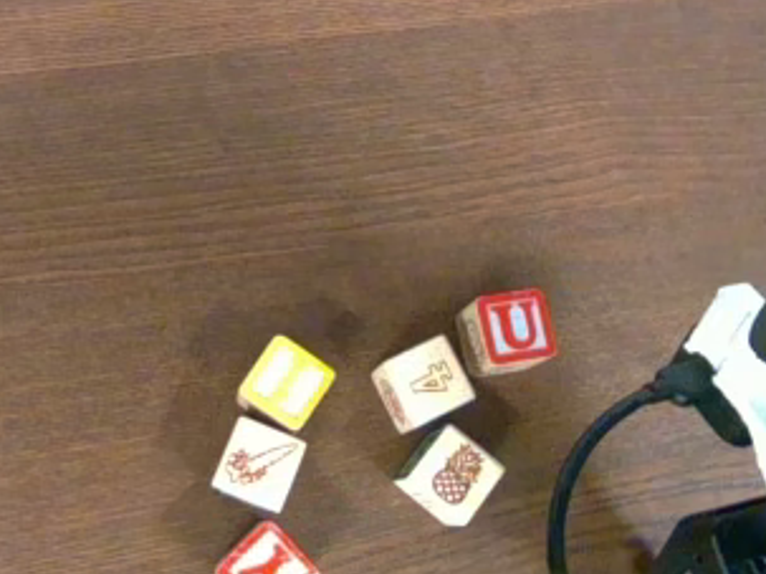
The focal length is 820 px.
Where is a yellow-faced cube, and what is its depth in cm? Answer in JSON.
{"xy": [291, 378], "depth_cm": 33.8}
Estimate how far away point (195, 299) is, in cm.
37.4
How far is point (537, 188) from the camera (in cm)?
40.0
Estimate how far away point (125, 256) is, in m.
0.376
